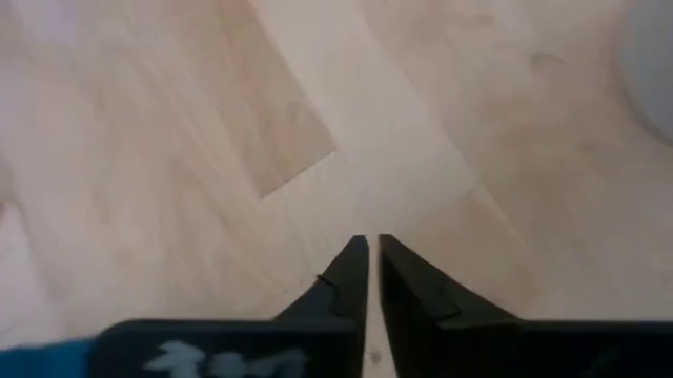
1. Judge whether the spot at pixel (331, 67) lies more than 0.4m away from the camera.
no
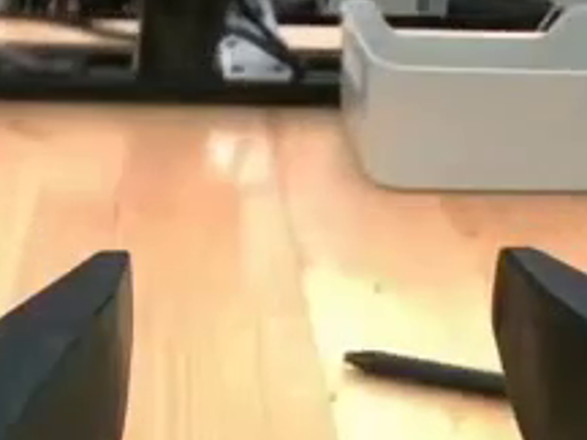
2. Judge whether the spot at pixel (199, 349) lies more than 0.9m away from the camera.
no
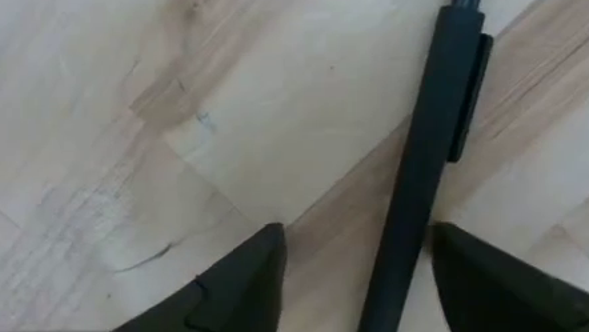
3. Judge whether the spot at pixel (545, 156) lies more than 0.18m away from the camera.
no
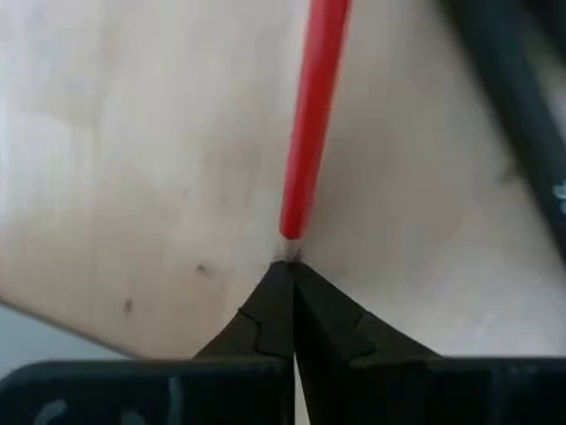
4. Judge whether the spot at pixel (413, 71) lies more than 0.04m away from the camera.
yes
